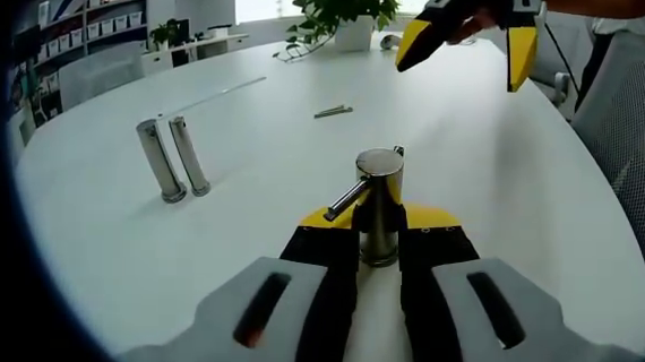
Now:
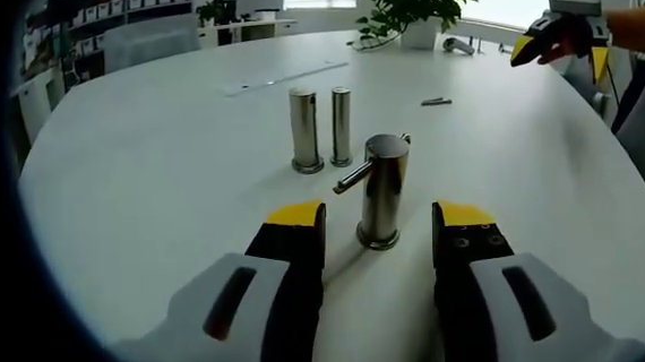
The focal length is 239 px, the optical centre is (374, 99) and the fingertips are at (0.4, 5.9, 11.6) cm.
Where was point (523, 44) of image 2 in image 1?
[417, 32]
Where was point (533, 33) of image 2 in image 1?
[430, 14]
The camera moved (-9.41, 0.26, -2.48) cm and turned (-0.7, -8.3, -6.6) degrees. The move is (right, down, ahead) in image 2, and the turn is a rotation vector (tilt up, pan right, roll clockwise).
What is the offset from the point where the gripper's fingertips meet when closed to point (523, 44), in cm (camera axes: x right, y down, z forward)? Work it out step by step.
In image 1: (417, 32)
Lens distortion: too large to triangulate
Depth ≈ 23.8 cm
Right of the camera ≈ 17.5 cm
Down from the camera ≈ -6.5 cm
From the fingertips = (right, down, depth) − fingertips = (17.5, -6.5, 23.8) − (0.4, 5.9, 11.6) = (17.1, -12.4, 12.2) cm
Is that point where the fingertips would close? no
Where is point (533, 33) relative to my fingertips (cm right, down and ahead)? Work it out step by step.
In image 1: (430, 14)
Lens distortion: too large to triangulate
Depth ≈ 23.7 cm
Right of the camera ≈ 19.3 cm
Down from the camera ≈ -8.1 cm
From the fingertips = (right, down, depth) − fingertips = (19.3, -8.1, 23.7) − (0.4, 5.9, 11.6) = (18.9, -14.0, 12.1) cm
Is that point where the fingertips would close? no
